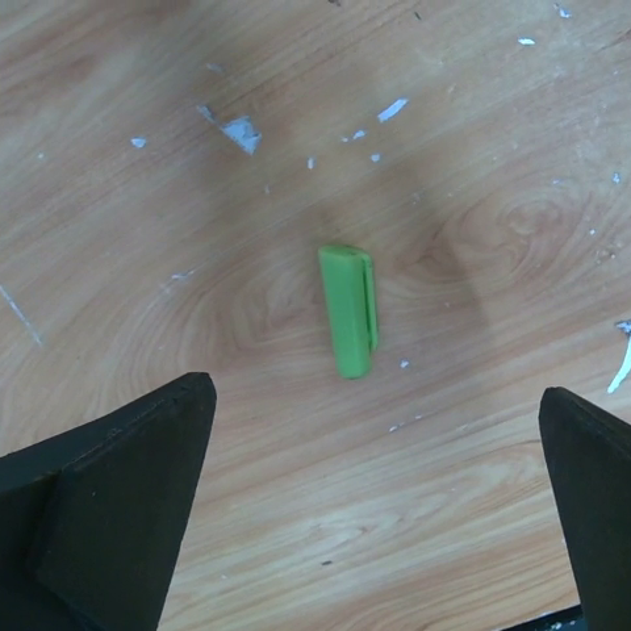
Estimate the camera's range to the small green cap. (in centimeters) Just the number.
16.8
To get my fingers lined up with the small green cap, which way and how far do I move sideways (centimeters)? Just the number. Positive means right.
-0.8
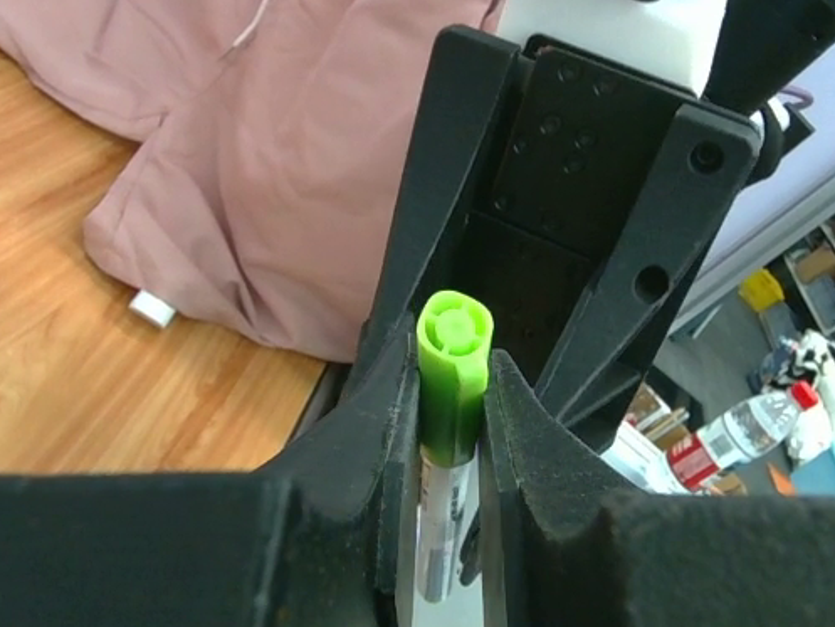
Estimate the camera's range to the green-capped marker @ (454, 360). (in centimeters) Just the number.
11.3
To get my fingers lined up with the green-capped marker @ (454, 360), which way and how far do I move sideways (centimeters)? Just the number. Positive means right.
0.1
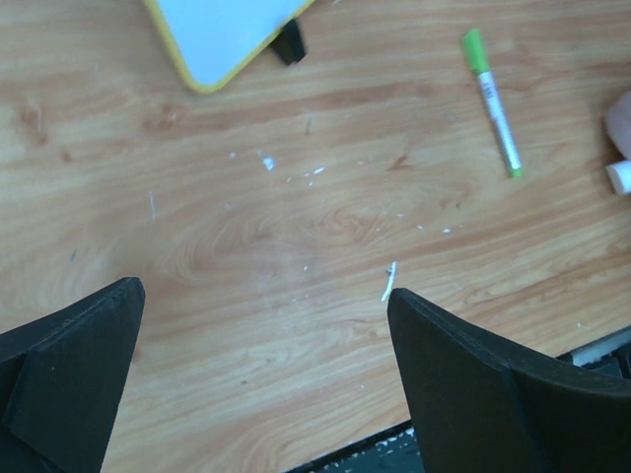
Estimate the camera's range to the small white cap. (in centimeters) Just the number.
39.3
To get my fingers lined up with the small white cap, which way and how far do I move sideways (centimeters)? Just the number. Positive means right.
33.2
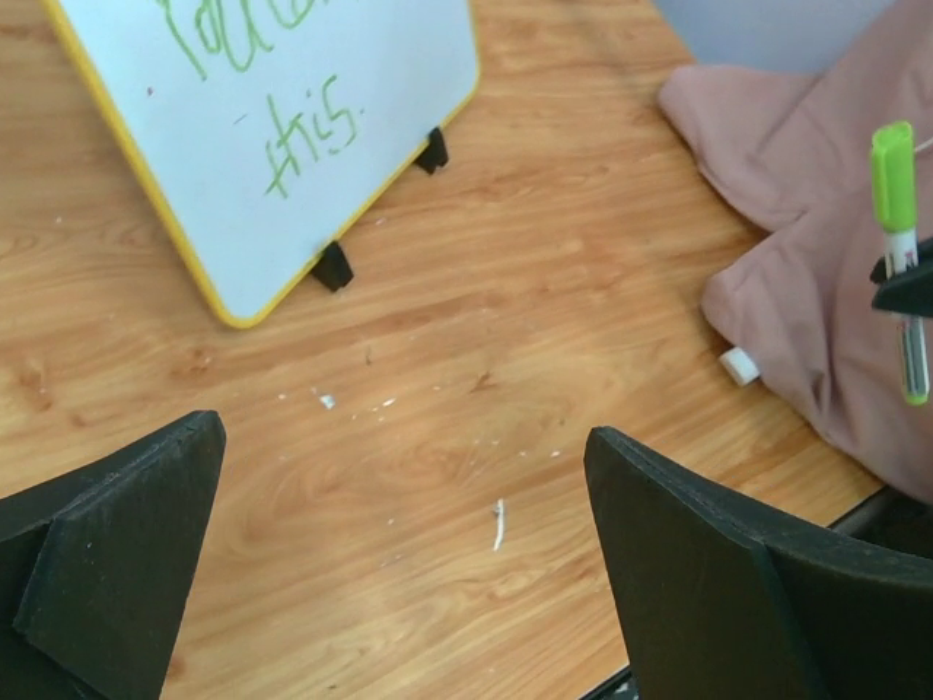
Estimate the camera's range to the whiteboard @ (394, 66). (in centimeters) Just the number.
44.6
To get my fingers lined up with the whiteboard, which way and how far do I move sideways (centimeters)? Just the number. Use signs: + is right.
-1.3
